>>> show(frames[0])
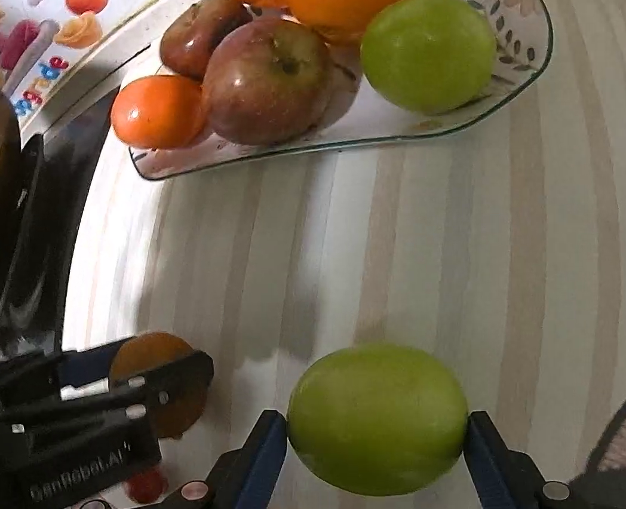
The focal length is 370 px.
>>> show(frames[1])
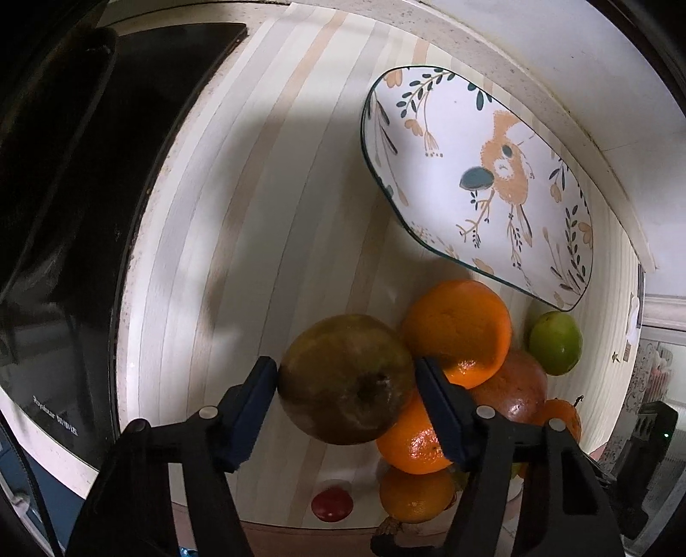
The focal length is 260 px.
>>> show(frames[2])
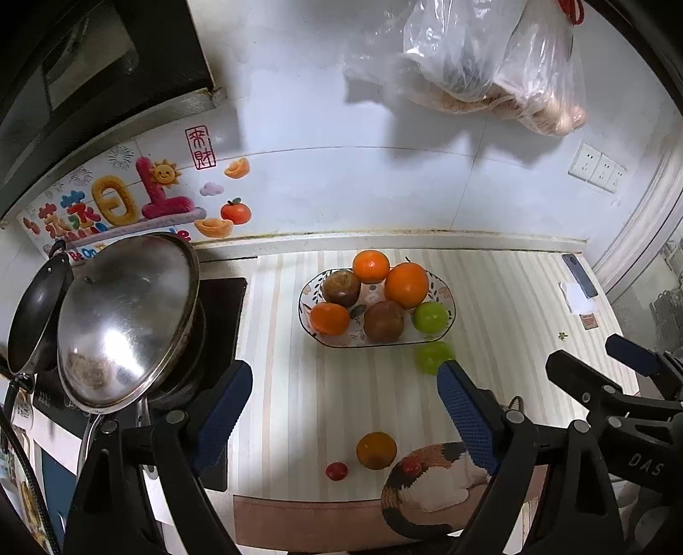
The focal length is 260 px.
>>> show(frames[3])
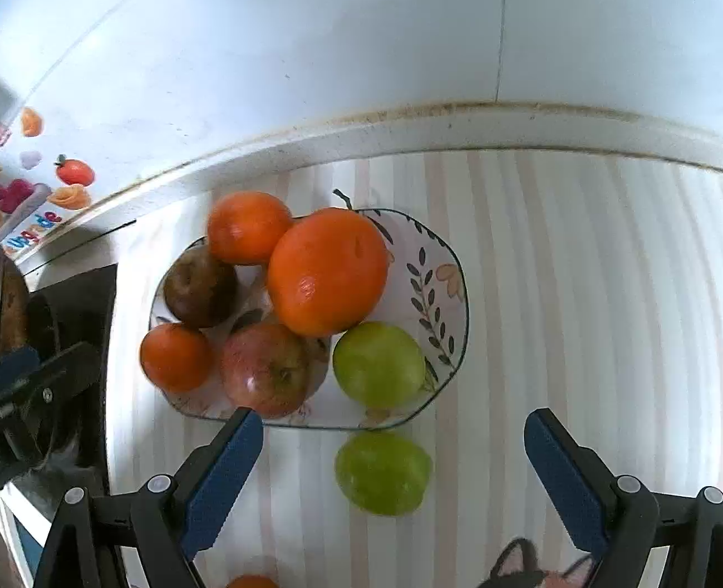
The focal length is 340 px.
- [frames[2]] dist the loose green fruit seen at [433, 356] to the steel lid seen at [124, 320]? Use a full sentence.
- distance from the loose green fruit seen at [433, 356] to the steel lid seen at [124, 320] is roughly 44.8 cm
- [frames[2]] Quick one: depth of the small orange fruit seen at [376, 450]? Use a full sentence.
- The small orange fruit seen at [376, 450] sits 29.5 cm from the camera.
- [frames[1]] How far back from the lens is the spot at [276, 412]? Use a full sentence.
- The z-distance from the camera to the spot at [276, 412] is 14.7 cm.
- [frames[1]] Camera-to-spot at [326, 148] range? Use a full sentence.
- The photo places the spot at [326, 148] at a depth of 15.1 cm.
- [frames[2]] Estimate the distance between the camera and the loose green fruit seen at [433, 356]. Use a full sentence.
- The estimated depth of the loose green fruit seen at [433, 356] from the camera is 37.8 cm.
